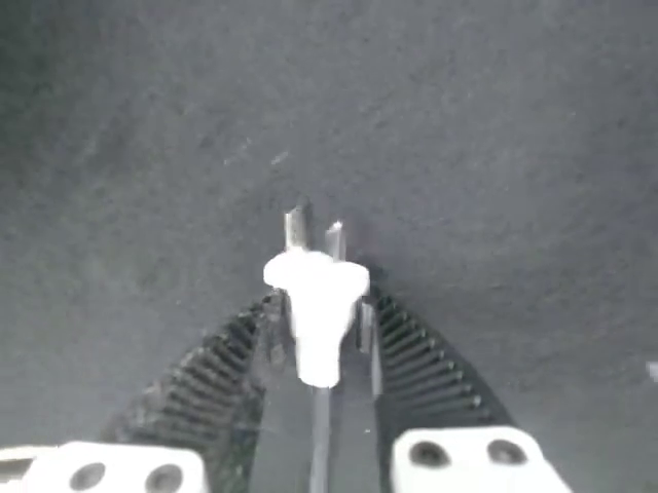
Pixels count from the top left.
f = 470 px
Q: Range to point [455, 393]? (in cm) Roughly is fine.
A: 9 cm
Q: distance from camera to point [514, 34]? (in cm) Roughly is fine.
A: 10 cm
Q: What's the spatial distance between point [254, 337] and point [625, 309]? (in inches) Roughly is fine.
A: 4 in
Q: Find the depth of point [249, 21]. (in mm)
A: 99 mm
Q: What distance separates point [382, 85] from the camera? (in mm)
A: 104 mm
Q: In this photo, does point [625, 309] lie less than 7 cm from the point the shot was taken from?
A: no
